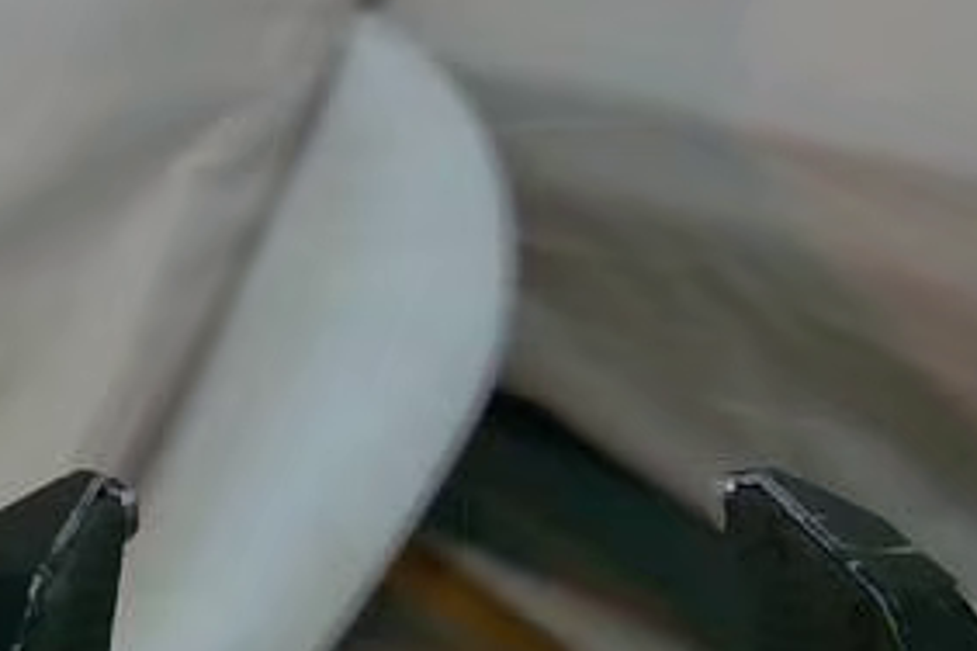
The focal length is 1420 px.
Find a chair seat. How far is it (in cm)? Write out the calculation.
Position in the image: (330, 375)
Opposite edges: (163, 451), (391, 559)
Span in the image = √((391 − 163)² + (559 − 451)²) = 252 px
Real span ≈ 7.2 cm
Distance from the camera = focal length × real span / span in the image = 1420 × 7.2 / 252 = 40.6 cm
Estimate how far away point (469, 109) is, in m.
0.481
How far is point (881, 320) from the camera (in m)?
0.417
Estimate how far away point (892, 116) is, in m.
0.398
